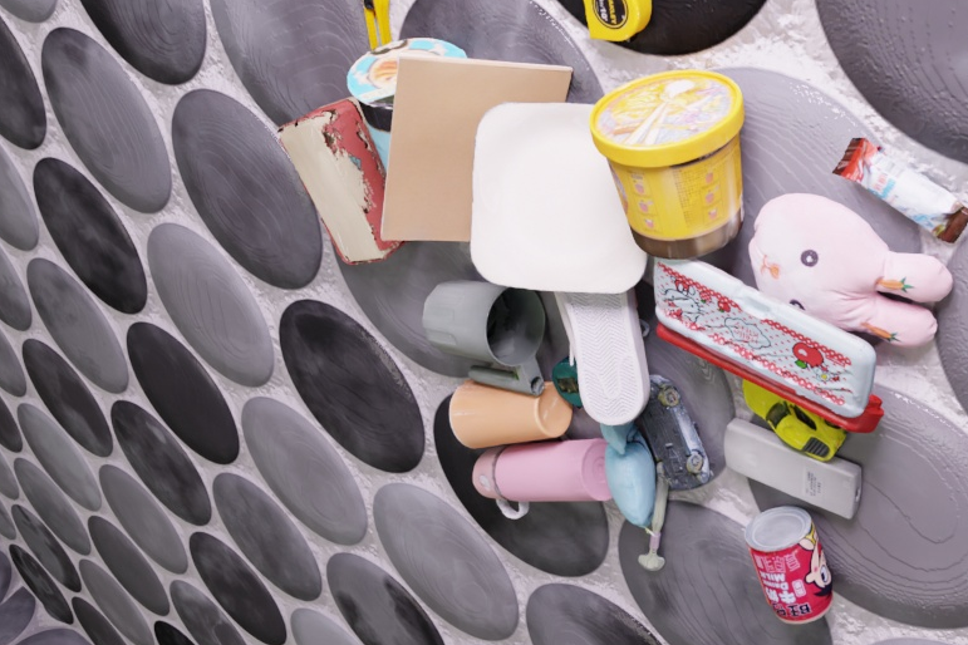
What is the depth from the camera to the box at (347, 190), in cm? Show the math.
Opposite edges: (312, 111), (385, 258)
True size across the line of sight ≈ 17.5 cm
Apparent size = √((385 − 312)² + (258 − 111)²) = 164 px
Focal length ≈ 1150 px
Distance from the camera = focal length × true size / apparent size = 1150 × 17.5 / 164 = 122.7 cm
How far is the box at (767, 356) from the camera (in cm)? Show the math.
Opposite edges: (652, 286), (877, 398)
True size across the line of sight ≈ 20.6 cm
Apparent size = √((877 − 652)² + (398 − 286)²) = 251 px
Distance from the camera = focal length × true size / apparent size = 1150 × 20.6 / 251 = 94.4 cm
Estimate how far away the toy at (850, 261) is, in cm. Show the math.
Opposite edges: (755, 215), (942, 300)
True size across the line of sight ≈ 16.0 cm
Apparent size = √((942 − 755)² + (300 − 215)²) = 205 px
Distance from the camera = focal length × true size / apparent size = 1150 × 16.0 / 205 = 89.8 cm
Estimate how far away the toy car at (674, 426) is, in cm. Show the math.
Opposite edges: (650, 376), (706, 484)
True size across the line of sight ≈ 11.9 cm
Apparent size = √((706 − 650)² + (484 − 376)²) = 122 px
Distance from the camera = focal length × true size / apparent size = 1150 × 11.9 / 122 = 112.2 cm
